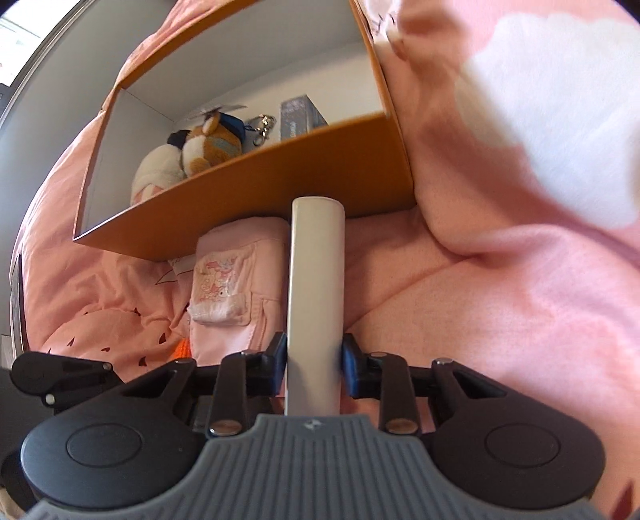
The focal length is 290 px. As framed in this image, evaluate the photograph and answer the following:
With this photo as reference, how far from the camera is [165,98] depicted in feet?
1.03

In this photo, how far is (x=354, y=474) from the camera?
4.2cm

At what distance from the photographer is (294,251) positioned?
5.44 inches

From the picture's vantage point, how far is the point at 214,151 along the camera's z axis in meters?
0.24

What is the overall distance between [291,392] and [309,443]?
7.7 cm

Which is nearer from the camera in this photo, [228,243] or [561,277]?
[561,277]

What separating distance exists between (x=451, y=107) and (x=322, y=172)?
0.273 feet

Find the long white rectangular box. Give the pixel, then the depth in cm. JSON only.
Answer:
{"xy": [316, 288], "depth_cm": 13.3}

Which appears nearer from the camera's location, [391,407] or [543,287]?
[391,407]

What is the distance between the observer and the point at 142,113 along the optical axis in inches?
12.03

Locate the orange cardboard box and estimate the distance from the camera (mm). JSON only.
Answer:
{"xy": [280, 182], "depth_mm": 169}

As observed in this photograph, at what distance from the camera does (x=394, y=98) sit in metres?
0.22

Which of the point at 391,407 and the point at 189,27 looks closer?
the point at 391,407

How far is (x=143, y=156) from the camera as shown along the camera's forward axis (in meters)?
0.31

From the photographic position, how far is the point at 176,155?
0.859ft

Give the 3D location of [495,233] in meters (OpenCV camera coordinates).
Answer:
(0.096, -0.019, 0.138)

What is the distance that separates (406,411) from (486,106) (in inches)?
5.52

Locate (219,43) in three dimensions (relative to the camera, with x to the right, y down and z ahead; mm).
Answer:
(-103, -246, 246)

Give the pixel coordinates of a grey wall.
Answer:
(72, 80)

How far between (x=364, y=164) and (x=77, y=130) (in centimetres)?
159.5
